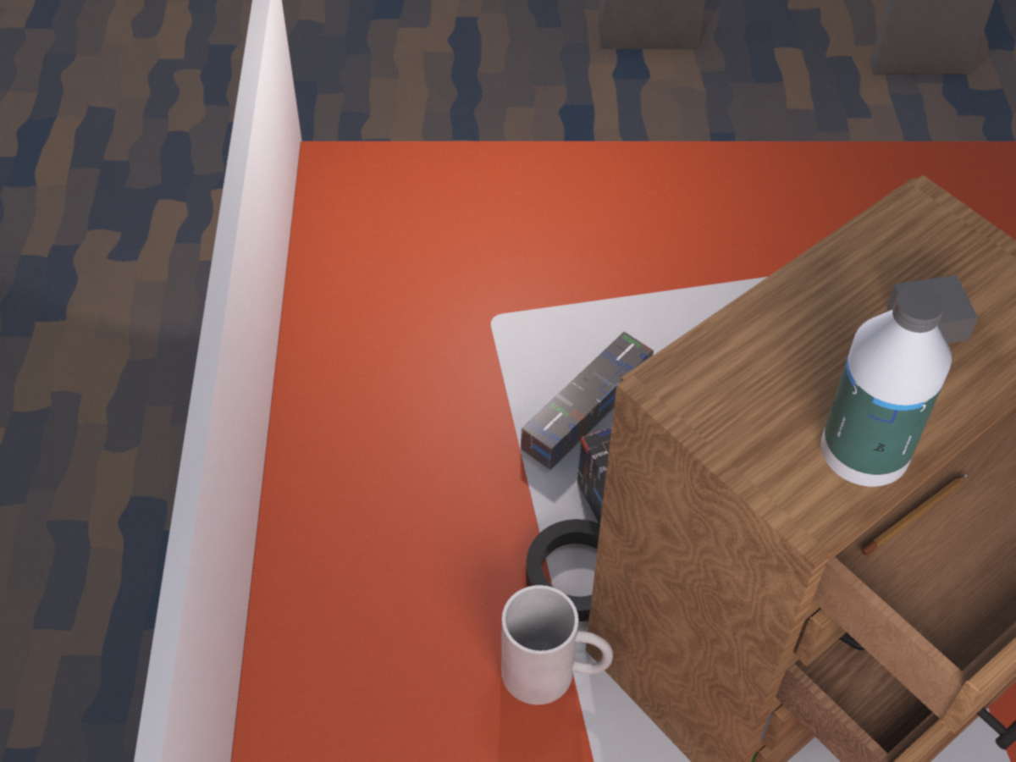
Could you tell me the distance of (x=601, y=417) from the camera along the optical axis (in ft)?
5.20

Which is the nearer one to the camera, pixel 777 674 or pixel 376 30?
pixel 777 674

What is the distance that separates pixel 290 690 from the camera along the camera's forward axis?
138.9 cm

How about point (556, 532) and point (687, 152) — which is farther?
point (687, 152)

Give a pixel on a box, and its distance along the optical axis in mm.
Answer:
(582,402), 1554 mm

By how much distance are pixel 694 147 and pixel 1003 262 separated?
0.76m

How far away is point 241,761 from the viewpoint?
1.34 meters

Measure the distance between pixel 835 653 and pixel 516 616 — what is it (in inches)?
12.32

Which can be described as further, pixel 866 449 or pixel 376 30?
pixel 376 30

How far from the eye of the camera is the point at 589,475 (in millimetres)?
1483

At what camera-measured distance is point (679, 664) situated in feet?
4.09

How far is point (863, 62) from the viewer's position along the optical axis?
2.89m

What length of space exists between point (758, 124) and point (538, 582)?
1.58 meters

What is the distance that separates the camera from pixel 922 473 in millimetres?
1019

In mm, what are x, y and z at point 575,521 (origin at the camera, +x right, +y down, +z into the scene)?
(71, 147, 1481)

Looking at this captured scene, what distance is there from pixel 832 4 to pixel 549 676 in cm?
208.8

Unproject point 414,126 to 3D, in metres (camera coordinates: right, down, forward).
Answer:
(-0.183, -0.498, 2.757)

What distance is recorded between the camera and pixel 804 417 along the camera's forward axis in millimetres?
1048

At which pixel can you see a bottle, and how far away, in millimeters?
[887, 389], 925 millimeters
